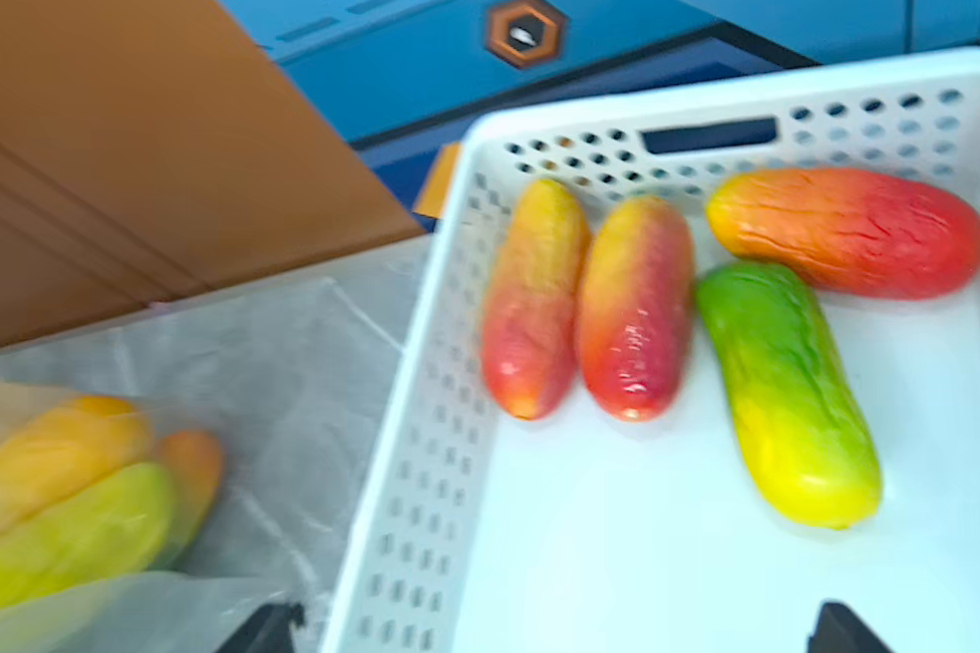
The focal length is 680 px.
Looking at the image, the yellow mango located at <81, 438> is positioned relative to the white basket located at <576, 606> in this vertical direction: up.
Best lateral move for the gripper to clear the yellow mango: right.
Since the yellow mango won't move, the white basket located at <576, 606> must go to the left in the image to meet it.
